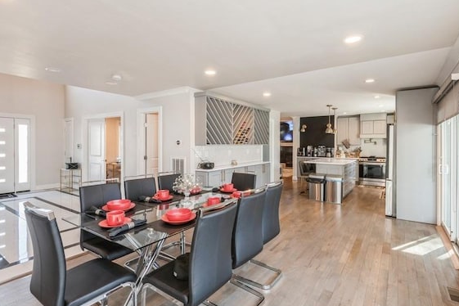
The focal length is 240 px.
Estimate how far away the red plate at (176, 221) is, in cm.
205.7
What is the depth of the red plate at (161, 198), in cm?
274.2
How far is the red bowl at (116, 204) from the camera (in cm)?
233.5
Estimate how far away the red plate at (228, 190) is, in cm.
326.2
